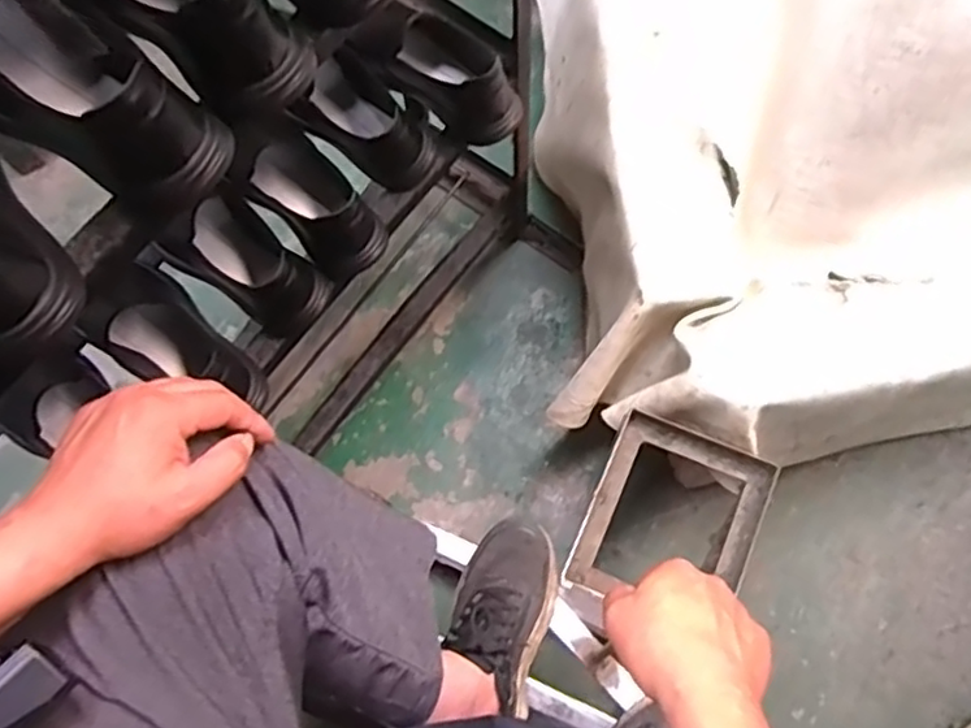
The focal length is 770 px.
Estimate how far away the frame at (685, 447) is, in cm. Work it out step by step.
Edge pixels: (665, 423), (599, 593)
Physical span ≈ 21.6 cm
Apparent span = √((665 − 599)² + (593 − 423)²) = 182 px
Distance from the camera = focal length × physical span ÷ apparent span = 770 × 21.6 ÷ 182 = 91.4 cm
